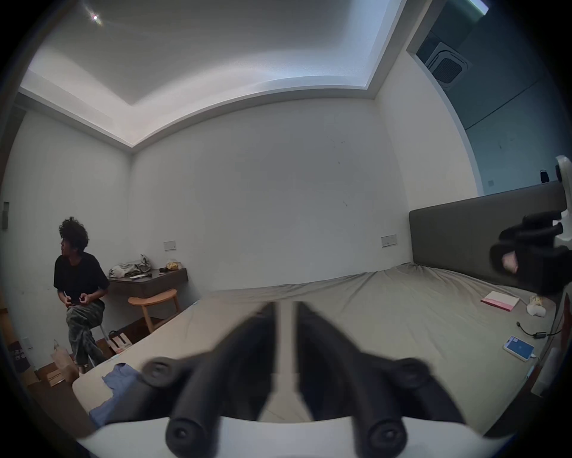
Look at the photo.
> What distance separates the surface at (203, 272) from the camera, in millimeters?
Approximately 1503 mm.
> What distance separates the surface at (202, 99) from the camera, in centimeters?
The surface at (202, 99) sits about 144.4 cm away.
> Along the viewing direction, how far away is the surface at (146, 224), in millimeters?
Estimated at 1556 mm.
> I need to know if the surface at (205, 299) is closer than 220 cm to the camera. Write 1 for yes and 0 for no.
1
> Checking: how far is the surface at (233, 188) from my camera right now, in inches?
59.0 in from the camera.
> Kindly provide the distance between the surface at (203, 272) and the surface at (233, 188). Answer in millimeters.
That's roughly 876 mm.
